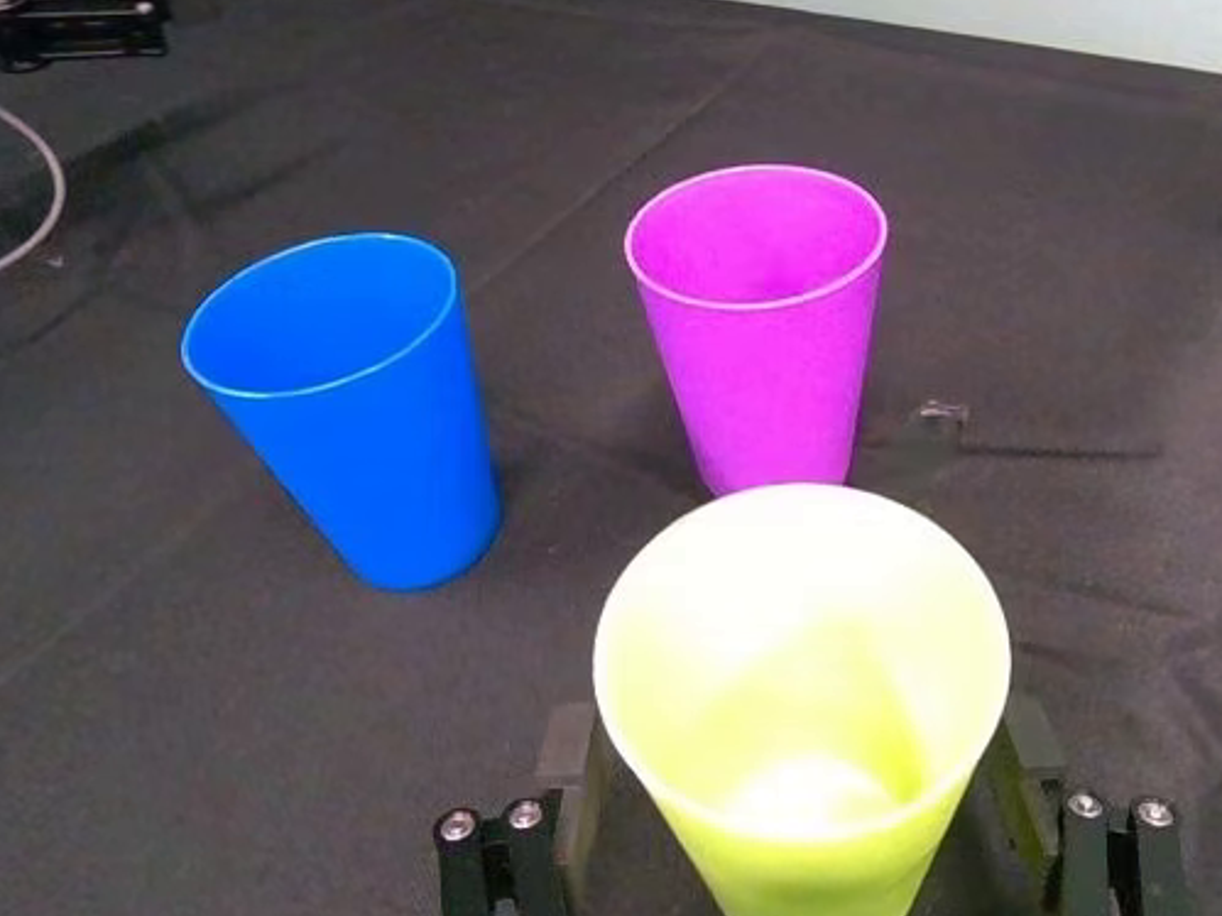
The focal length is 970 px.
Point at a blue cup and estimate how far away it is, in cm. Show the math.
Position in the image: (329, 346)
Endpoints: (270, 257), (497, 531)
Apparent span = √((497 − 270)² + (531 − 257)²) = 356 px
True span ≈ 9.3 cm
Depth = focal length × true span / apparent span = 970 × 9.3 / 356 = 25.3 cm
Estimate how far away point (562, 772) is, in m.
0.157
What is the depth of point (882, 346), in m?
0.328
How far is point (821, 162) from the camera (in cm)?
42.1
